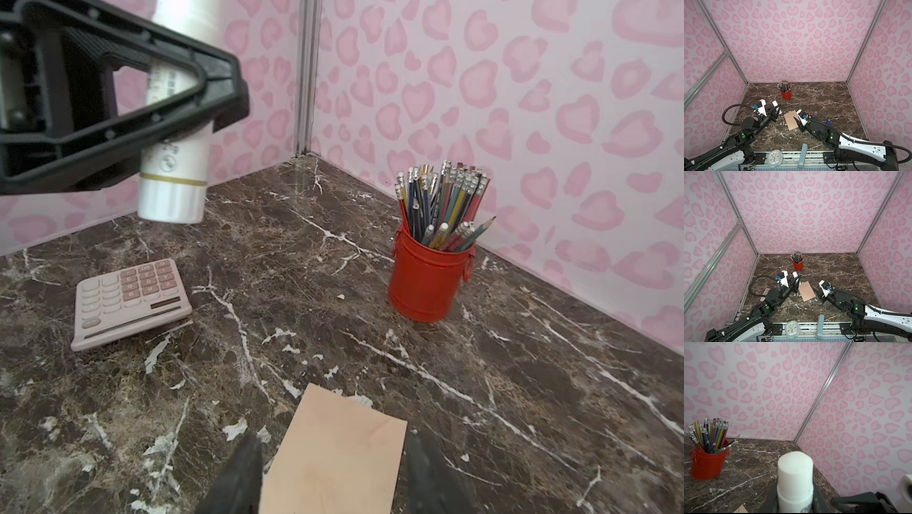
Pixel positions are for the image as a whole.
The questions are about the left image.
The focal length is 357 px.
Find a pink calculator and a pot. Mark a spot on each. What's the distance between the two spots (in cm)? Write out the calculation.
Pink calculator: pixel (130, 300), depth ≈ 43.8 cm
Pot: pixel (427, 280), depth ≈ 45.6 cm
Difference across the image ≈ 37.1 cm
Depth difference = 45.6 - 43.8 = 1.8 cm
Distance = sqrt(difference across the image^2 + depth difference^2) = sqrt(37.1^2 + 1.8^2) = 37.1 cm
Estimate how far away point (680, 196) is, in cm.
47.5
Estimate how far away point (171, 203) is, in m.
0.13
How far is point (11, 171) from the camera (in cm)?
10.7
